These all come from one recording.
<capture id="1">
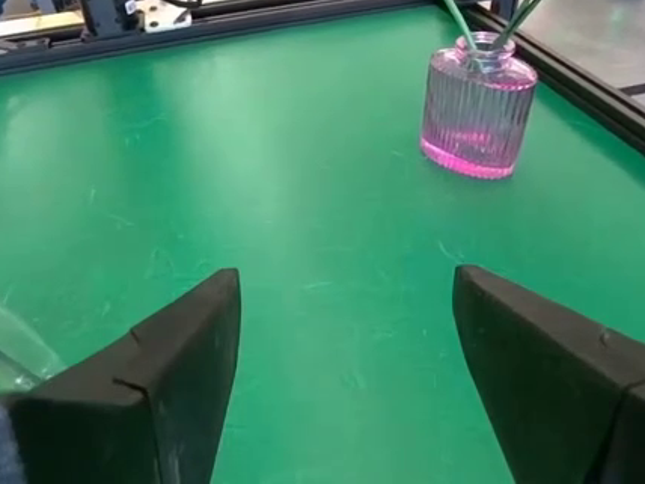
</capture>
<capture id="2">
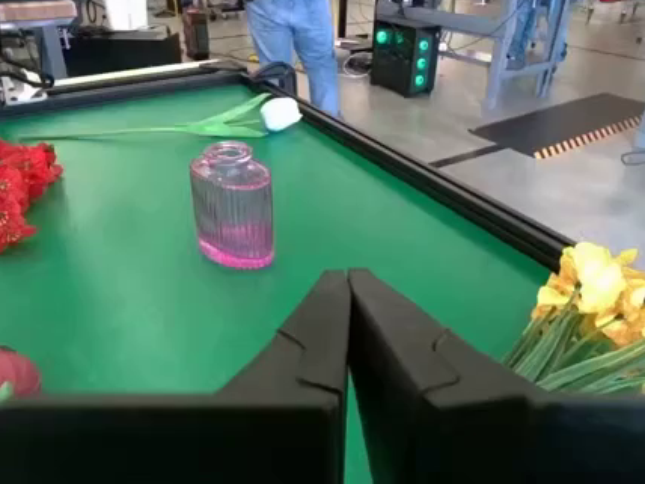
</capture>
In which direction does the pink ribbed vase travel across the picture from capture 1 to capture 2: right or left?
left

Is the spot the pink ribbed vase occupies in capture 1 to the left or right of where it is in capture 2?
right

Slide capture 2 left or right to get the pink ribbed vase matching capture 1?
right

